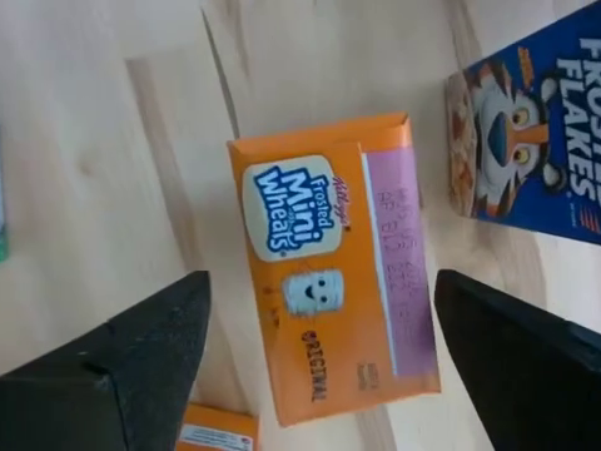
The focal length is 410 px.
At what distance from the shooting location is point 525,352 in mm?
74

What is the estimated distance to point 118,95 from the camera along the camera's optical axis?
20.3cm

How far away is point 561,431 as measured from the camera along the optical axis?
0.218ft

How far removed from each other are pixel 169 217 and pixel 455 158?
0.150 m

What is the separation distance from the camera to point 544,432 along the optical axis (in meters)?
0.070

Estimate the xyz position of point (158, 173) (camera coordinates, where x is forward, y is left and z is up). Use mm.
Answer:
(209, 73, 27)

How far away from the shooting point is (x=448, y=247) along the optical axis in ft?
0.734

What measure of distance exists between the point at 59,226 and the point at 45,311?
0.152 ft

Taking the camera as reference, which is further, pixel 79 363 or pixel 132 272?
pixel 132 272

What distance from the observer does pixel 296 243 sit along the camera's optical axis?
0.311ft

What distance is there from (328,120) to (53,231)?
0.153m

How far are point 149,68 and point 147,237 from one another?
0.085m

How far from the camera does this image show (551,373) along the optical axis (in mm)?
68

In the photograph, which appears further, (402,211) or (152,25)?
(152,25)

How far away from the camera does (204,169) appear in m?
0.210

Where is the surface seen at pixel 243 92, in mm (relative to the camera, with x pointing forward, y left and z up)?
(207, 29, 68)

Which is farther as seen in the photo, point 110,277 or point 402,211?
point 110,277
